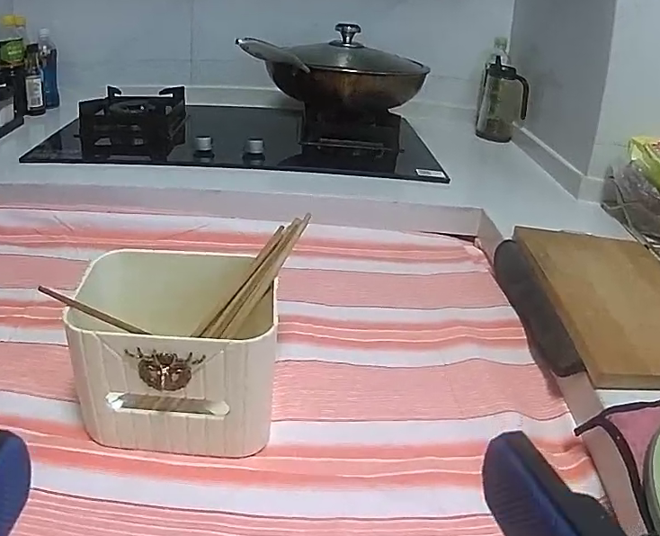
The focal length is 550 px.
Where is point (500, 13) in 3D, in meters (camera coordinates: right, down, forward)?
(0.437, -0.618, 1.219)

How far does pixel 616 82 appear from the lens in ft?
2.708

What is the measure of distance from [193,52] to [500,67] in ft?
2.378

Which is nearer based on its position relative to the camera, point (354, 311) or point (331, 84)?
point (354, 311)

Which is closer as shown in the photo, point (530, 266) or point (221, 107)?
point (530, 266)

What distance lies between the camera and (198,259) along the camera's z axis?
1.579 ft

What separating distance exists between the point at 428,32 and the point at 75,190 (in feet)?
2.975

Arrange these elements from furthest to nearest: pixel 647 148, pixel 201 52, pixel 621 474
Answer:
pixel 201 52
pixel 647 148
pixel 621 474

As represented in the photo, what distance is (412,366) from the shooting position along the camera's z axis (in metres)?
0.563

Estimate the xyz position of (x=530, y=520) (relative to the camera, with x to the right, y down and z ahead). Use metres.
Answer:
(0.041, 0.049, 0.097)

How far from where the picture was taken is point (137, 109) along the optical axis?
1033 mm

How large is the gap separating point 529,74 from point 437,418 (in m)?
0.942

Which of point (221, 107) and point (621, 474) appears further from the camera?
point (221, 107)

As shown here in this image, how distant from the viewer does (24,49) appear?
1.086 m

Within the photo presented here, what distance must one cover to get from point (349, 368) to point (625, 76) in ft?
2.327

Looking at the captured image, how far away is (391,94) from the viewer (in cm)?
95.6

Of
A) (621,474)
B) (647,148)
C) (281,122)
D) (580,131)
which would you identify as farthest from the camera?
(281,122)

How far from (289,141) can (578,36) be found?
1.968ft

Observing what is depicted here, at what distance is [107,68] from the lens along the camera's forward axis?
1239 mm

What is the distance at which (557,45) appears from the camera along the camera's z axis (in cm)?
99.6

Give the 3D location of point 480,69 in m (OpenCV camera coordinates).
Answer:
(0.388, -0.491, 1.291)

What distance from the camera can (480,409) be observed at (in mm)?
505

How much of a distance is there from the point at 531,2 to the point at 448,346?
91.6 centimetres
